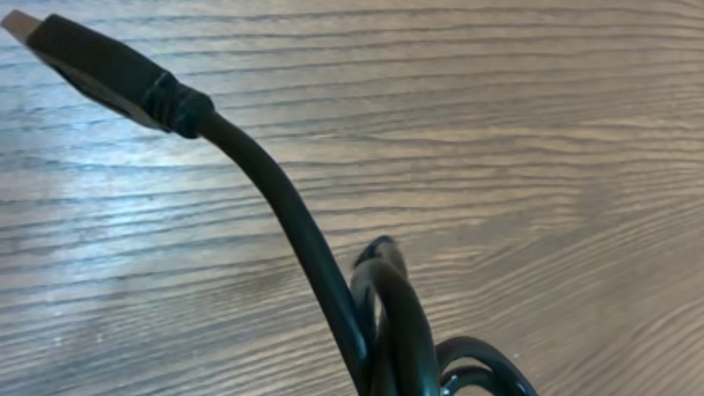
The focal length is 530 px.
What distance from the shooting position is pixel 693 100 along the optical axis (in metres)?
0.449

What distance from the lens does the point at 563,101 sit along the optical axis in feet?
1.144

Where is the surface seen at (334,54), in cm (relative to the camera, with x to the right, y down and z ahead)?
(-0.7, -6.7, 25.8)

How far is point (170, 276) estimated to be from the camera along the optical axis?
0.215 metres

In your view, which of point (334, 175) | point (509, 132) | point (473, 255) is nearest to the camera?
point (334, 175)

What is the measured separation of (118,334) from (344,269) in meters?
0.099

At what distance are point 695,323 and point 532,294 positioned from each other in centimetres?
23.2

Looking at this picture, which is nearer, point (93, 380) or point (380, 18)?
point (93, 380)

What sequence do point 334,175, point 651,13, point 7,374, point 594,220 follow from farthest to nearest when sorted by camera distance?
point 651,13
point 594,220
point 334,175
point 7,374

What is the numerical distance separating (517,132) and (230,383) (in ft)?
0.716

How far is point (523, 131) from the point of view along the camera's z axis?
327 mm

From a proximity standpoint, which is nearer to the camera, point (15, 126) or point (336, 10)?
point (15, 126)

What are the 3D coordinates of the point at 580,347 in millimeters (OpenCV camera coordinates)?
(161, 105, 350)

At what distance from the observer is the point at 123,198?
208mm

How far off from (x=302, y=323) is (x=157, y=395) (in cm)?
6.5

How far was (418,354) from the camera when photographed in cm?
7.6

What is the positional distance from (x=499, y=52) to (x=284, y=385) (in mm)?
225

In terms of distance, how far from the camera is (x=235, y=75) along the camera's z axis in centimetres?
23.3

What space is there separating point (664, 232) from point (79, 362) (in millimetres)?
420

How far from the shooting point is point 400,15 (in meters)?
0.280

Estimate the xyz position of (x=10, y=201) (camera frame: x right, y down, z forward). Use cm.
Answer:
(-11.4, 0.2, 19.1)

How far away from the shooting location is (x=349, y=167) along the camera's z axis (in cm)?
25.9

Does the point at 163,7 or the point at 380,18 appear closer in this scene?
the point at 163,7
